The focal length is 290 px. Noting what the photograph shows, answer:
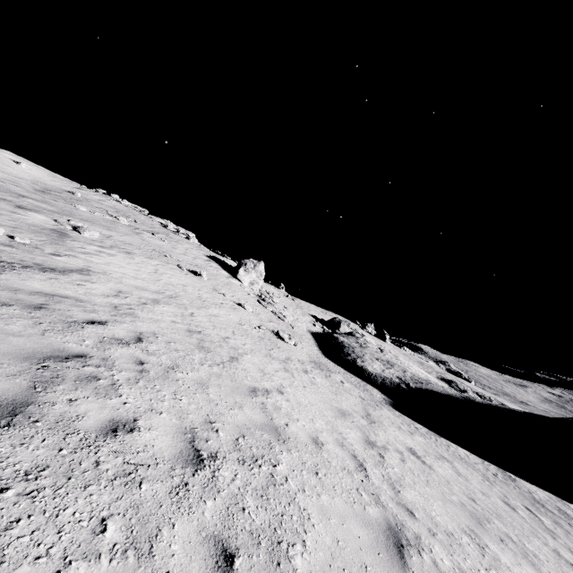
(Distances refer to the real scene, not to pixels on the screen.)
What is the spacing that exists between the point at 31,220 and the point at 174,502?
54.8ft

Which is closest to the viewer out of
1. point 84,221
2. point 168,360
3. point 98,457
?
point 98,457

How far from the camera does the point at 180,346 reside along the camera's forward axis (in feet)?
26.6

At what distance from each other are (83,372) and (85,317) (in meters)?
2.99

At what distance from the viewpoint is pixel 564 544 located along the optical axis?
811cm

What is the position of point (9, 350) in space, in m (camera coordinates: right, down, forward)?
(-4.09, 0.95, 4.23)

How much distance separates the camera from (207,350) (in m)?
8.94

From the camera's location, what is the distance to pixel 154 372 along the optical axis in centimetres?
577

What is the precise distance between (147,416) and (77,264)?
33.3 ft

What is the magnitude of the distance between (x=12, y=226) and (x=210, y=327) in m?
9.26

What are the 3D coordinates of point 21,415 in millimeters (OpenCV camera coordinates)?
(-2946, 1436, 3180)

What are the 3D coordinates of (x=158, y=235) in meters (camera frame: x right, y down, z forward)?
(-13.28, -5.32, 29.61)

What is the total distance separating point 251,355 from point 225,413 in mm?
5587

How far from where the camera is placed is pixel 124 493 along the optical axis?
112 inches

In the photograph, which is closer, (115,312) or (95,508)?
(95,508)

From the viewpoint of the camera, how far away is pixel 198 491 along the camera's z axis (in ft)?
10.8

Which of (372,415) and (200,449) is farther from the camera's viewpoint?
(372,415)

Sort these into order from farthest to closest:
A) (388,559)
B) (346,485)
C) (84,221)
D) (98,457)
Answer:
(84,221)
(346,485)
(388,559)
(98,457)

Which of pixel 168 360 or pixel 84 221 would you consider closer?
pixel 168 360

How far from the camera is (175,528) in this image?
2.73 metres

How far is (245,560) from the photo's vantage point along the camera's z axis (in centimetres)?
274

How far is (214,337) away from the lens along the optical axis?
11.0 metres

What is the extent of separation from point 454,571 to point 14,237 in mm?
15305
